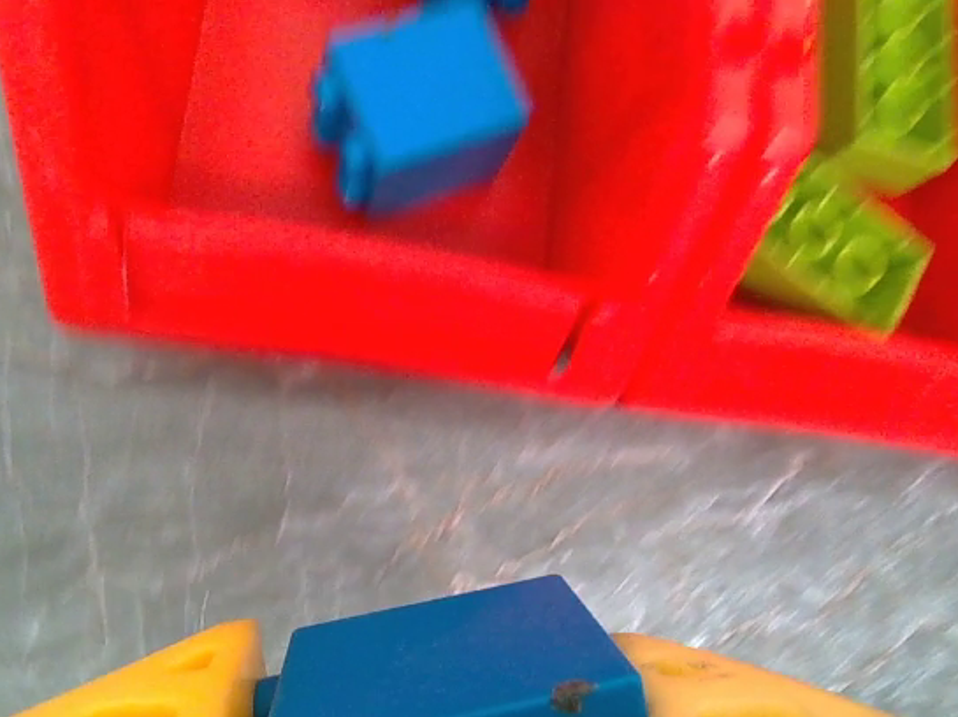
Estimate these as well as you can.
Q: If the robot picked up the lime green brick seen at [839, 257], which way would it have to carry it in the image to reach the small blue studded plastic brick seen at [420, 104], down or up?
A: up
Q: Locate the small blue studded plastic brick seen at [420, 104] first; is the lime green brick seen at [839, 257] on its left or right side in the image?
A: right
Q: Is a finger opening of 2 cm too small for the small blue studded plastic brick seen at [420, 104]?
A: Yes.
